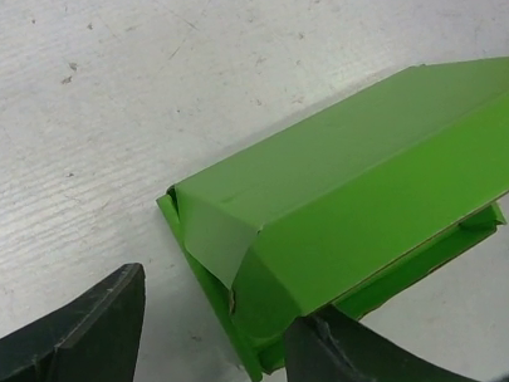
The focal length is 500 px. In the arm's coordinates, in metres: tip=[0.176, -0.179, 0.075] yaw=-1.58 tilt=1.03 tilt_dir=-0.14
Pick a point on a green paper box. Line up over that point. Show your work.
Green paper box: pixel (351, 204)
Going straight down, the gripper lands at: (210, 279)
Offset right in the picture ≈ 0.024 m
Offset up in the picture ≈ 0.017 m
Picture right, in the arm's axes = (cos(yaw), sin(yaw)) = (cos(-1.58), sin(-1.58)) = (-0.009, -1.000)
Picture up, in the arm's axes = (-sin(yaw), cos(yaw)) = (1.000, -0.009)
Move = offset right × picture right + offset up × picture up = 0.024 × (-0.009, -1.000) + 0.017 × (1.000, -0.009) = (0.017, -0.024) m
Goal = tip + move = (0.176, -0.179) + (0.017, -0.024) = (0.193, -0.203) m
Distance to move = √(0.017² + (-0.024)²) = 0.029 m
Lined up before moving (within 0.02 m)? 0.029 ≥ 0.02, so no
